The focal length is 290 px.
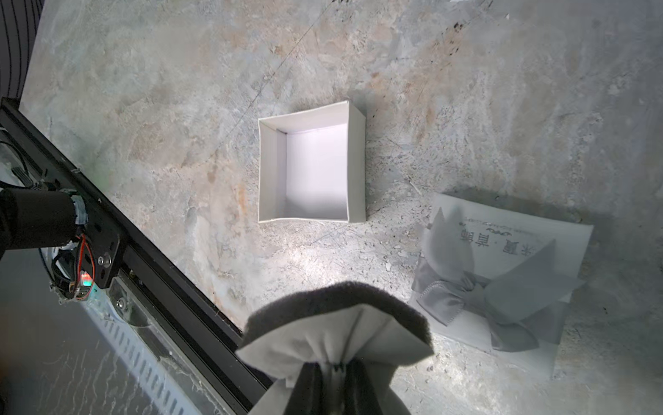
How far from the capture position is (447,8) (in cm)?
19.2

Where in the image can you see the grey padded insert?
(335, 315)

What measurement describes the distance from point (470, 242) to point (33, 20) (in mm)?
701

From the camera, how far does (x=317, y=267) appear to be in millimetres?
221

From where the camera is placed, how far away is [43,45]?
0.426 metres

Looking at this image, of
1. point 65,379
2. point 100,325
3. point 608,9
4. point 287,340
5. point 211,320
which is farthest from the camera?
point 65,379

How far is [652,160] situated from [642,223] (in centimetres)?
3.0

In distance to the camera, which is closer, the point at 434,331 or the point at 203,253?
the point at 434,331

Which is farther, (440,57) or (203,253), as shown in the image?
(203,253)

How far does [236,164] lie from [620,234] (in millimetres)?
266

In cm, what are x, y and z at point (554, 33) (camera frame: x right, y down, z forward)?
(12.8, -9.3, 16.8)

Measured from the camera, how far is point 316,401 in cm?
7.4

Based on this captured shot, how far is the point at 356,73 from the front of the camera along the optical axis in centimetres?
21.6

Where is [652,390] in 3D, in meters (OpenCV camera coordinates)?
(0.161, 0.086, 0.143)

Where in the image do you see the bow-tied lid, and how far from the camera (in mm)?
(498, 270), 150 mm

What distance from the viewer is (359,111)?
0.700 ft

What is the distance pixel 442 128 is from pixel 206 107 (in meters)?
0.218

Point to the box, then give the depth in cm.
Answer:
[272,169], 23.1 cm

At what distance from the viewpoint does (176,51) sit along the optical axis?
301mm

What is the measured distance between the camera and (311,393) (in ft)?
0.245
